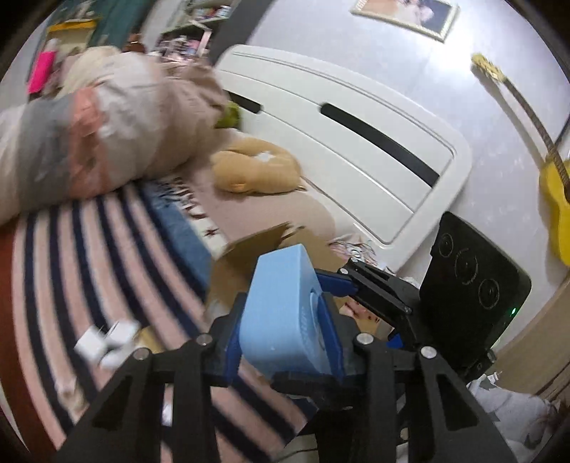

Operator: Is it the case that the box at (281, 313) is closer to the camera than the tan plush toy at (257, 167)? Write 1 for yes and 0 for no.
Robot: 1
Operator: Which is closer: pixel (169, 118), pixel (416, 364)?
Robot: pixel (416, 364)
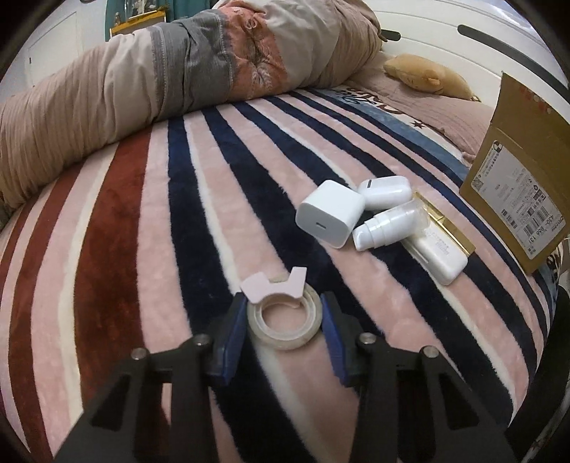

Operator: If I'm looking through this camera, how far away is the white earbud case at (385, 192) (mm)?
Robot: around 166 mm
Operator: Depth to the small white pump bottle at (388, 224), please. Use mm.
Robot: around 145 mm
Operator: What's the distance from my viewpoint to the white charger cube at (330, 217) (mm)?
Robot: around 147 mm
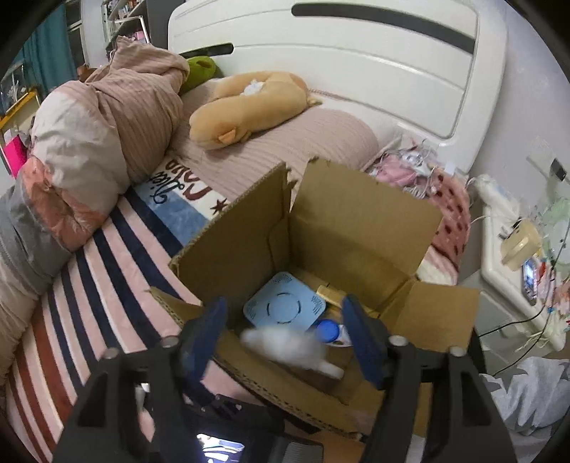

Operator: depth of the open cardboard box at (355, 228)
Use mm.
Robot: around 208 mm
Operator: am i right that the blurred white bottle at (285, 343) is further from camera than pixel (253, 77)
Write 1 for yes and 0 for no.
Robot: 0
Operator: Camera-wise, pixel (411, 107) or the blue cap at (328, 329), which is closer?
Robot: the blue cap at (328, 329)
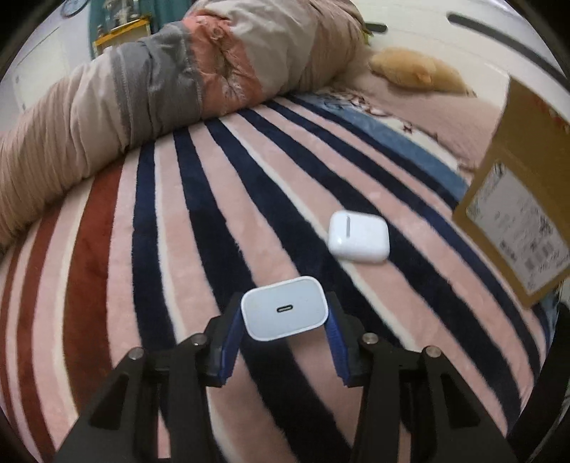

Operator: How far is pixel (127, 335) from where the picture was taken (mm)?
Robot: around 127 mm
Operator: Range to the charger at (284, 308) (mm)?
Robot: around 104 mm
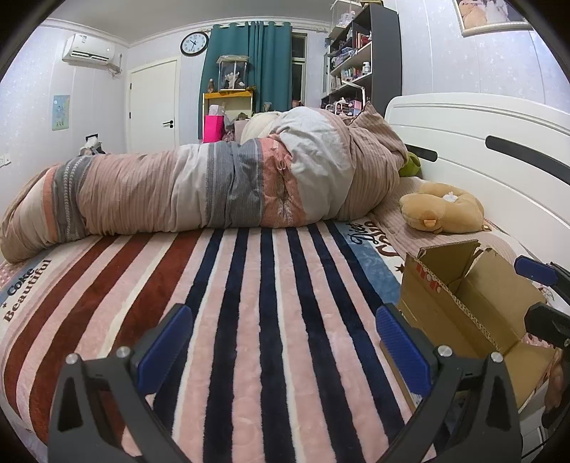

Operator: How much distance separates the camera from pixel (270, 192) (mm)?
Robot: around 584 mm
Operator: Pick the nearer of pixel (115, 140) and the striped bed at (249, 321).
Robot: the striped bed at (249, 321)
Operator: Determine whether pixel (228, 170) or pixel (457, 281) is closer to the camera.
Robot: pixel (457, 281)
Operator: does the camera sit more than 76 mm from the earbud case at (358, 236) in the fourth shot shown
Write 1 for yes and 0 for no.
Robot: 1
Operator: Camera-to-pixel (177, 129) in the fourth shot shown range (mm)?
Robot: around 364 mm
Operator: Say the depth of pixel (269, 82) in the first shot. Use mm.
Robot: around 857 mm
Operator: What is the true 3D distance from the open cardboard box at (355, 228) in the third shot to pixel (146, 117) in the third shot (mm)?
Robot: around 480 mm
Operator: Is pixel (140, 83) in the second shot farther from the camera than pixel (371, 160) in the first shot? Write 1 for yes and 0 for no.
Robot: 0
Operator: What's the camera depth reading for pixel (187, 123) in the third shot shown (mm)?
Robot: around 488 mm
